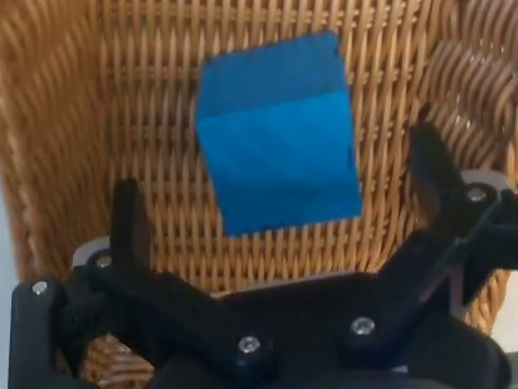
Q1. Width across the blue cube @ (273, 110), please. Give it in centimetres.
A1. 5 centimetres

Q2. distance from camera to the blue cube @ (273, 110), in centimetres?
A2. 24 centimetres

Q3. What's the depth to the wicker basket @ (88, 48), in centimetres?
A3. 29 centimetres

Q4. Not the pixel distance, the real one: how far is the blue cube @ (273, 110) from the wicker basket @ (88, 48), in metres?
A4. 0.08 metres

